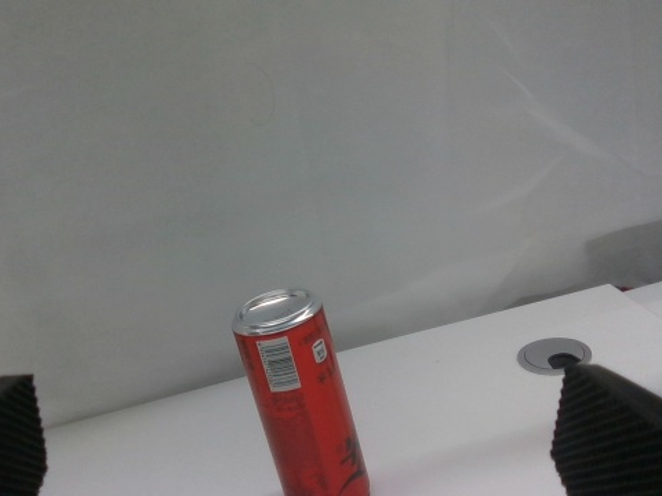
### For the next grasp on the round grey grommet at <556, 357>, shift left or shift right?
Right, judging by the image.

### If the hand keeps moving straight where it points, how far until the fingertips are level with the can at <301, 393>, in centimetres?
About 19.7 centimetres.

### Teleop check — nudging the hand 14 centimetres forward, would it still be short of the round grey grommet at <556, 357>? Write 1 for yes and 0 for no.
1

